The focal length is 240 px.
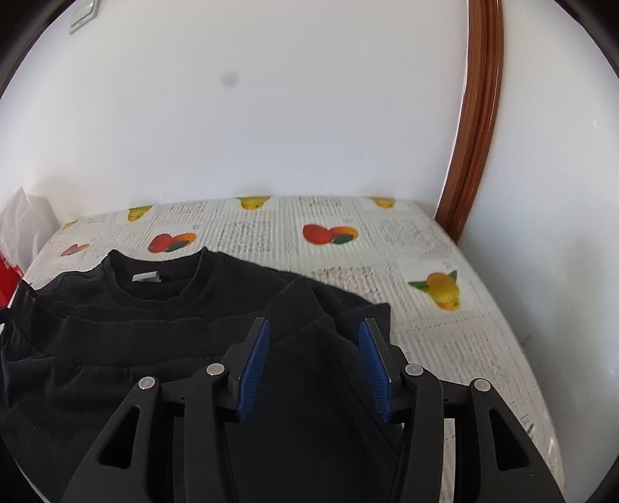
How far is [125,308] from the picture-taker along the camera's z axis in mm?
208

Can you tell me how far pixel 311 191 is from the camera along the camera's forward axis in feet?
1.48

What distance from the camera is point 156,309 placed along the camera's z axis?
0.22 meters

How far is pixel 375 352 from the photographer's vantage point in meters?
0.09

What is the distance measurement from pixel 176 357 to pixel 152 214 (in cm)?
33.4

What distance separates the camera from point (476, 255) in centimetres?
43.5

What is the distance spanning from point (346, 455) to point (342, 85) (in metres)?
0.49

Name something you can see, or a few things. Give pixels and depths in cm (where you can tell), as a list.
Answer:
- bedspread (445, 248): 35.1 cm
- sweatshirt (116, 348)

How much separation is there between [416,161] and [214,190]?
1.341ft

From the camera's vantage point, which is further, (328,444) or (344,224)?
(344,224)

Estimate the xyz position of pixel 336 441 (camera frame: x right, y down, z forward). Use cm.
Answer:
(1.6, 13.1, 13.8)

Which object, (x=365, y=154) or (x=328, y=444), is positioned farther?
(x=365, y=154)

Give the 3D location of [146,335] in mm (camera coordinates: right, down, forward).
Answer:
(-161, 69, 180)

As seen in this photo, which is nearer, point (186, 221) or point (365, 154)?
point (186, 221)

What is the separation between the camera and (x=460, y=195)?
44.4cm

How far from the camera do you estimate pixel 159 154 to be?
0.35m

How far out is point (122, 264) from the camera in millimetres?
256

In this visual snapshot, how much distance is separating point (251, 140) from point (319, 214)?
0.18 meters
